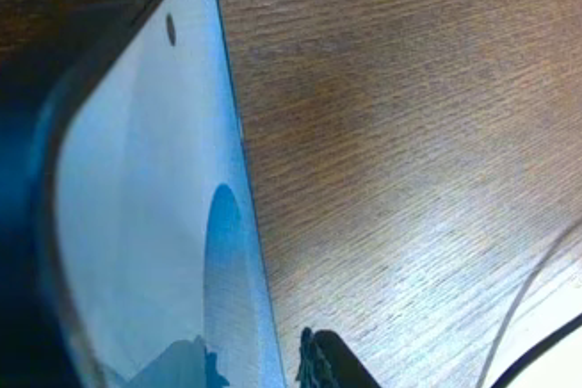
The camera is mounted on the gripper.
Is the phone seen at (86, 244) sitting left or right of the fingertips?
left
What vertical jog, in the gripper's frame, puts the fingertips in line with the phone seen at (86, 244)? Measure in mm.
42 up
